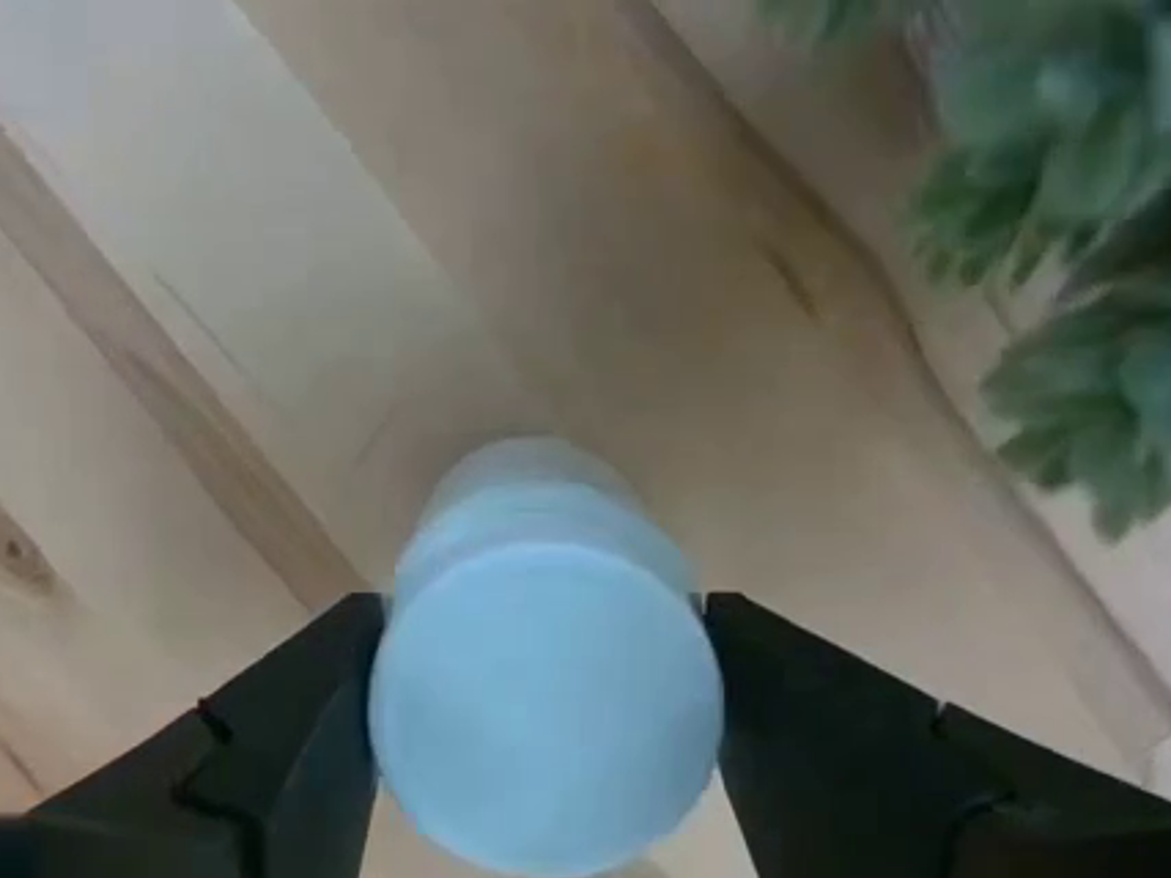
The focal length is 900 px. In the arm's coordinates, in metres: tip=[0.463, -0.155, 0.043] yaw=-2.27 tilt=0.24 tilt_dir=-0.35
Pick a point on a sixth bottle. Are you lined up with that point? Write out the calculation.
Sixth bottle: pixel (547, 684)
Where the gripper would land: (561, 642)
Gap right in the picture: about -0.001 m
Gap up in the picture: about 0.000 m
Picture right, in the arm's axes = (cos(yaw), sin(yaw)) = (cos(-2.27), sin(-2.27)) = (-0.644, -0.765)
Picture up, in the arm's axes = (-sin(yaw), cos(yaw)) = (0.765, -0.644)
Move = gap right * picture right + gap up * picture up = -0.001 * (-0.644, -0.765) + 0.000 * (0.765, -0.644) = (0.001, 0.001) m
Goal = tip + move = (0.463, -0.155) + (0.001, 0.001) = (0.464, -0.154) m
Distance to move = sqrt(0.001^2 + 0.001^2) = 0.001 m
Lined up (within 0.02 m)? 0.001 < 0.02, so yes
